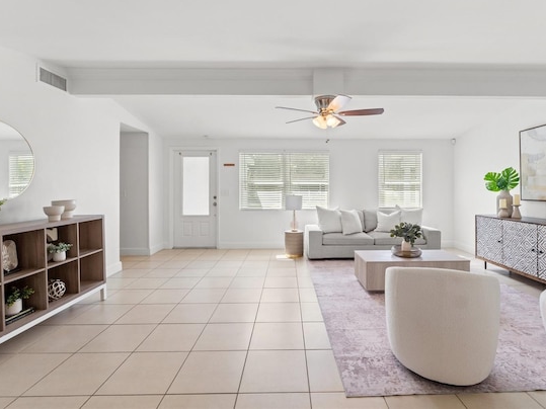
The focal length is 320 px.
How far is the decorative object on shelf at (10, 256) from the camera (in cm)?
271.9
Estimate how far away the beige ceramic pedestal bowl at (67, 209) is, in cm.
343.4
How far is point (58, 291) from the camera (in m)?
3.162
